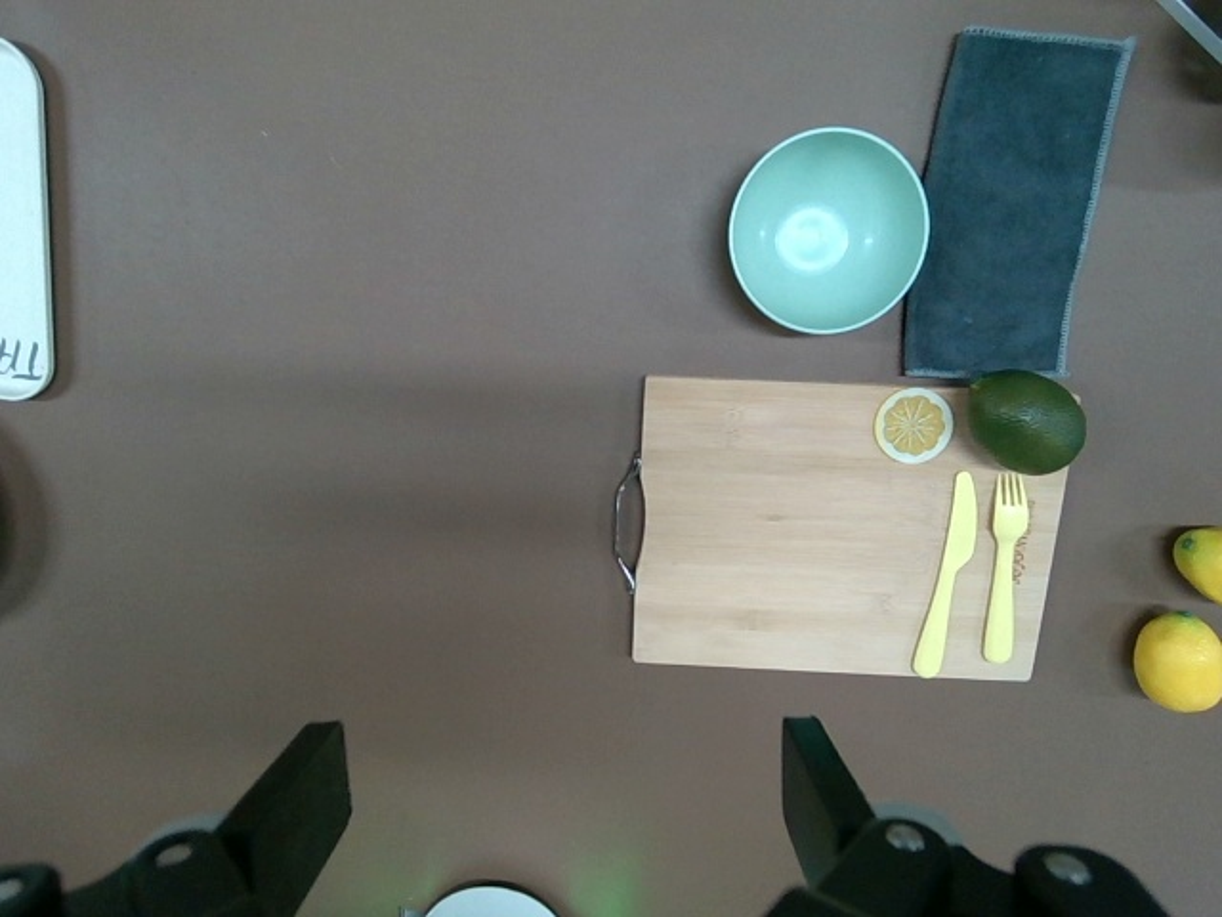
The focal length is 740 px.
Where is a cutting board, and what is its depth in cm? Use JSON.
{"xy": [791, 543], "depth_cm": 58.5}
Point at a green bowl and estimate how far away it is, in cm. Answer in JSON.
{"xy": [829, 218], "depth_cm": 53.3}
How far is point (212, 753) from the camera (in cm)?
65.6
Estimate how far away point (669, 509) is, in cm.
58.4
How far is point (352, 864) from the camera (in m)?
0.67
